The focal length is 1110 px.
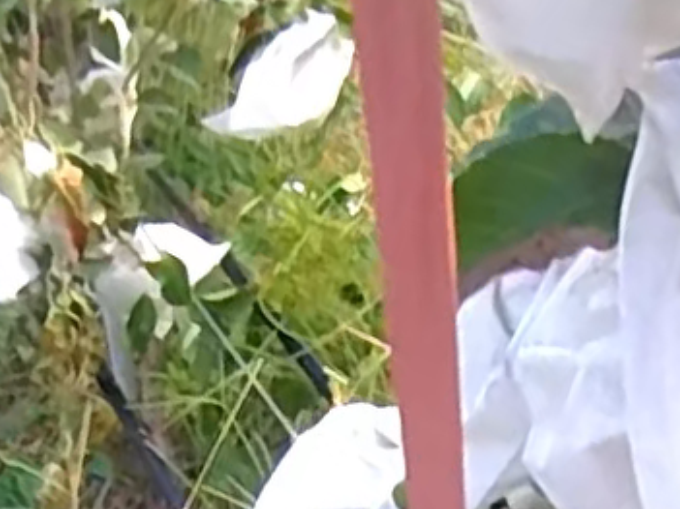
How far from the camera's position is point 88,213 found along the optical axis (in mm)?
965

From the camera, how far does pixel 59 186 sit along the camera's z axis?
94.6 cm

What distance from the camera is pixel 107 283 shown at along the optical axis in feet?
3.353

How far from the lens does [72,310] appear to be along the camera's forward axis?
98.3cm

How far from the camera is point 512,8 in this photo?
248 mm

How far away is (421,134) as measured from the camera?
0.475 ft

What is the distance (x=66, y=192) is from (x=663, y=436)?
2.558 ft

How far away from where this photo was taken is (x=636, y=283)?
0.252 metres

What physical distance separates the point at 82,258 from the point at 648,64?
782mm

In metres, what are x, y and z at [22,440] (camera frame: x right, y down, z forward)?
(-0.398, 0.234, 1.360)

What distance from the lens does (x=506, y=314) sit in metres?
0.356

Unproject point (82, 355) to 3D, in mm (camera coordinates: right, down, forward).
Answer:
(-237, 93, 1002)

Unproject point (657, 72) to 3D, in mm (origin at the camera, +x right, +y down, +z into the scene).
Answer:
(72, -42, 263)

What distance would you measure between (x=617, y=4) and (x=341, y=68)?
71.6 centimetres

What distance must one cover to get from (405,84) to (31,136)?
0.854 meters

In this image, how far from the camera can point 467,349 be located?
14.02 inches

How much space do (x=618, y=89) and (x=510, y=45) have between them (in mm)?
27
